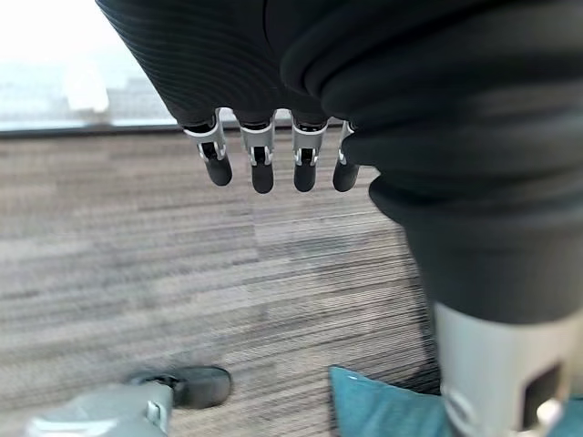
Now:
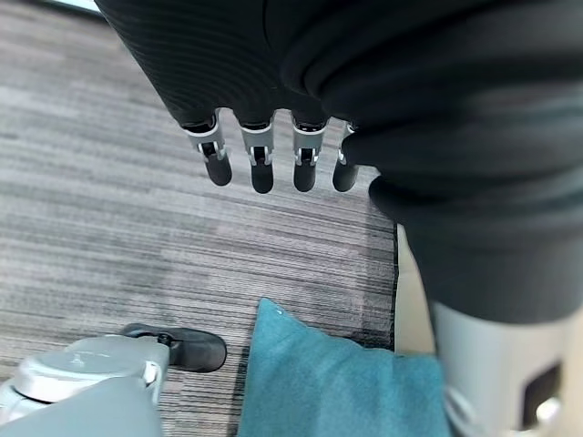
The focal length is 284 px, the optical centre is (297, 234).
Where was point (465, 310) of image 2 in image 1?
on the gripper
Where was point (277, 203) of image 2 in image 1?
[312, 265]
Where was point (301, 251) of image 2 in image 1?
[350, 306]
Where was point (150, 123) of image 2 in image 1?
[162, 227]
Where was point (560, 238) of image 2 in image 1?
on the gripper
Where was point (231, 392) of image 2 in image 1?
out of view
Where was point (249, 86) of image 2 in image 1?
on the gripper
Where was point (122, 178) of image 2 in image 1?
[156, 296]
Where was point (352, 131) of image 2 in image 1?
on the gripper
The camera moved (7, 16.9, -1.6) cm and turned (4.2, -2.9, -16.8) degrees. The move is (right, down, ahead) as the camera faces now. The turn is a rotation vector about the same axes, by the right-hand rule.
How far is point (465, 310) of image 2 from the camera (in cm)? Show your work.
In image 1: it moves with the camera, so can't triangulate
Depth by eye ≈ 7.0 cm
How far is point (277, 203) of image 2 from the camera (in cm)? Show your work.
In image 1: (312, 265)
Lens distortion: small
Corrected for the turn = (312, 265) rotated by (-4.2, 2.9, 16.8) degrees = (314, 291)
Parallax in y = 291 - 203 = 88 px
Pixels from centre = 291 - 234 = 57 px
Depth = (focal length * move down - pixels from centre * move ahead) / parallax = (284 * 16.9 - 57 * (-1.6)) / 88 = (4799.6 - (-91.2)) / 88 = 4890.8 / 88 = 55.6 cm
